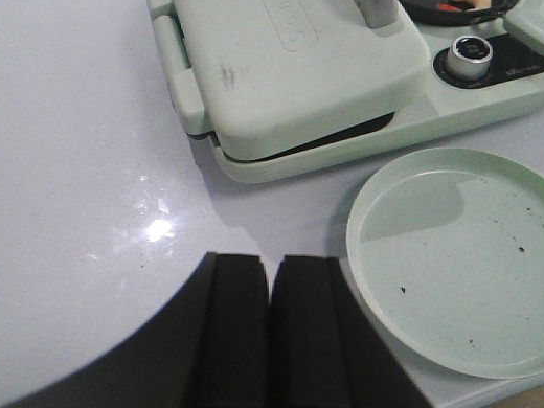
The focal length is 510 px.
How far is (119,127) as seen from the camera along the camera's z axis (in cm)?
47.5

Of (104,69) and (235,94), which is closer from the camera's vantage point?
(235,94)

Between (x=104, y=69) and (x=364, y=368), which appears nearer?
(x=364, y=368)

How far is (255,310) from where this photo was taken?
0.10m

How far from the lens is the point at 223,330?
9.0cm

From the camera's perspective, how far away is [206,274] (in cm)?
10.6

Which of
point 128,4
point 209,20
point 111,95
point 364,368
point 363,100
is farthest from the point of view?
point 128,4

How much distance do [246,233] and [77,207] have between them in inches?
5.64

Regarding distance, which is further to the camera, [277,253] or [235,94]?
[277,253]

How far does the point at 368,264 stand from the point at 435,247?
0.179ft

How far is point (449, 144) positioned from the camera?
0.45 metres

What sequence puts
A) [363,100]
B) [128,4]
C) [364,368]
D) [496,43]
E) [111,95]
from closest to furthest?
[364,368] < [363,100] < [496,43] < [111,95] < [128,4]

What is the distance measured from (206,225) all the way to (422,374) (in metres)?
0.19

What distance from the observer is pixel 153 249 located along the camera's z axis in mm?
409

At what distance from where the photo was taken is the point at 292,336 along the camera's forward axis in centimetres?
8.7

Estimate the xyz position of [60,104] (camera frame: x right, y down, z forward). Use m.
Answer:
(-0.203, -0.096, 0.491)

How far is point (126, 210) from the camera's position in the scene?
42.8 centimetres

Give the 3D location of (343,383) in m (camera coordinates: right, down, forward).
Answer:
(0.010, 0.026, 0.077)

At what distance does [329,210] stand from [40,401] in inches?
14.41

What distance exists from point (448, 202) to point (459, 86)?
0.09 meters

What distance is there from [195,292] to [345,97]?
0.28 metres

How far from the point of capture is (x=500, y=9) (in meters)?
0.44

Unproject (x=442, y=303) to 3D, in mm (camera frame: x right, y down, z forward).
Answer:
(123, 72, 378)
